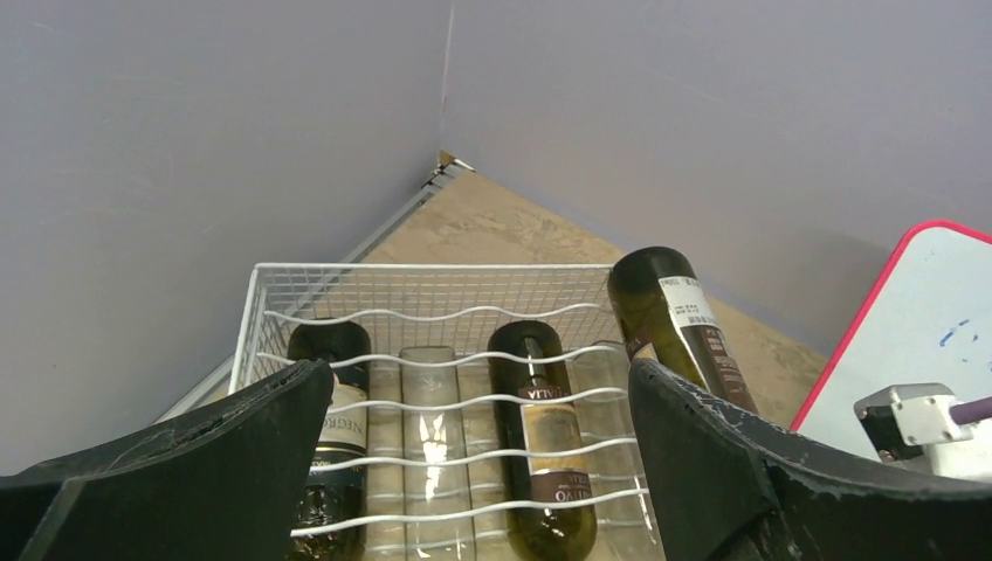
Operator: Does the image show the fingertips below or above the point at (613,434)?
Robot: Above.
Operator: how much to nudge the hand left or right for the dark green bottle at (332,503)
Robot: 117 mm left.
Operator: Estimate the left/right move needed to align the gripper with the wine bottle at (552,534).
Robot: 46 mm right.
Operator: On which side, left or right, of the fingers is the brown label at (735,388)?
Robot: Right.
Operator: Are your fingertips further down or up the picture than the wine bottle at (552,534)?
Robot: Up.
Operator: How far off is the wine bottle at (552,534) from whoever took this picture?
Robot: ~384 mm.
